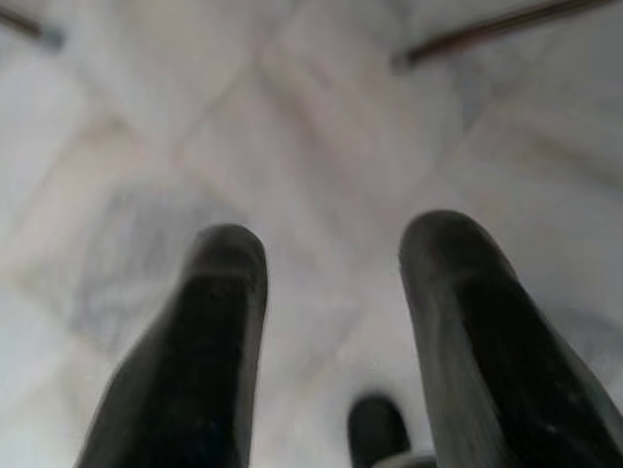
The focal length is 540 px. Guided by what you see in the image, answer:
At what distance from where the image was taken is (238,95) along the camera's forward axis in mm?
703

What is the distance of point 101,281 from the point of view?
67.3 centimetres

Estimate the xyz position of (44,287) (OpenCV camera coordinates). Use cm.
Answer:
(-34.1, 6.8, 67.3)

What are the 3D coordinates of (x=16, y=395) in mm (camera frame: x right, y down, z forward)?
(-367, 201, 658)

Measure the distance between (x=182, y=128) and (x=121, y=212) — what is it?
13.4 cm

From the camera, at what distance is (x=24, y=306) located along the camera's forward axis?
670 mm

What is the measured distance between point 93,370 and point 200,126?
0.336 meters

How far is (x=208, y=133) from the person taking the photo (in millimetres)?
694

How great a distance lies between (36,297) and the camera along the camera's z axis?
0.672 m

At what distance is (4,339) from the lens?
66.6cm

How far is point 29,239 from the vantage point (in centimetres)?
68.2

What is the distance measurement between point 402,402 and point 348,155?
31.1 cm

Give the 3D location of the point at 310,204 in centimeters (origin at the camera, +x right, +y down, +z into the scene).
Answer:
(0.0, -3.7, 67.7)

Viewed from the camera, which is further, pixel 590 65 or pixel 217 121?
pixel 590 65

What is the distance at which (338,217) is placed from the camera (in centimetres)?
67.4

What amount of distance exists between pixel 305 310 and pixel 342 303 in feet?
0.152

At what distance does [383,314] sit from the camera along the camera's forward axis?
0.658m

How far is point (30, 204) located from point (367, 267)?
17.51 inches

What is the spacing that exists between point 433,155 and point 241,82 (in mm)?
270

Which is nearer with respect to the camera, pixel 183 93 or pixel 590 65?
pixel 183 93
